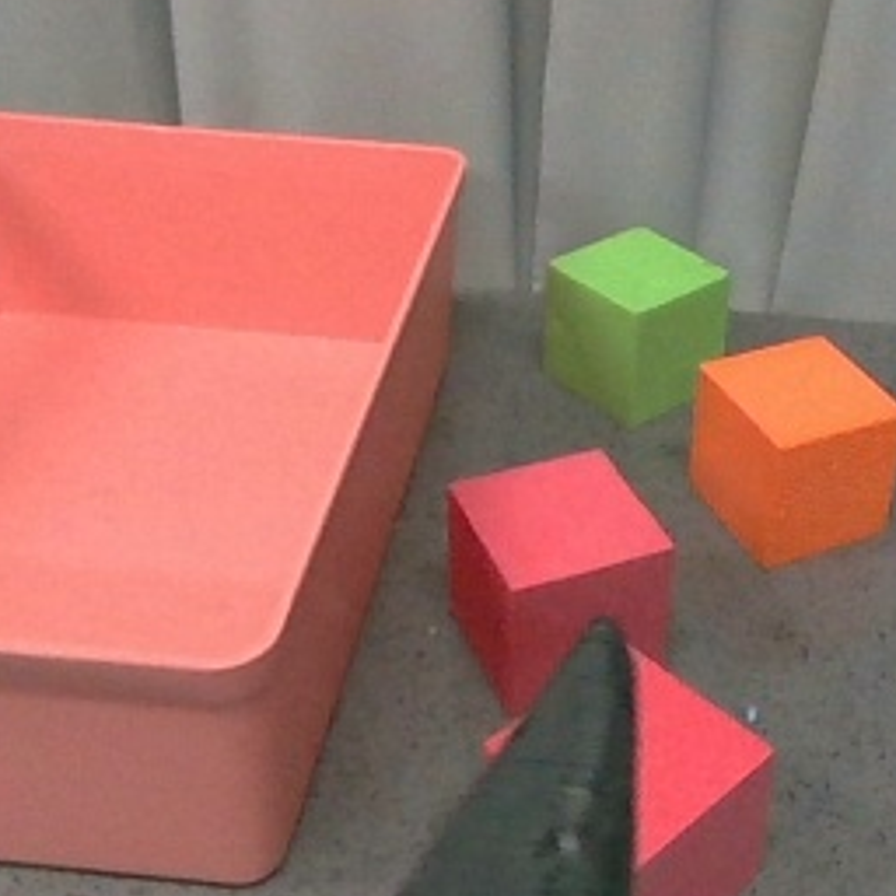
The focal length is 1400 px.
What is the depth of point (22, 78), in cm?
68.1
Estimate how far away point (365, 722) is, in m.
0.47
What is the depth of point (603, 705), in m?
0.09
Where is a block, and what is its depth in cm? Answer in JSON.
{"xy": [803, 442], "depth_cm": 52.2}
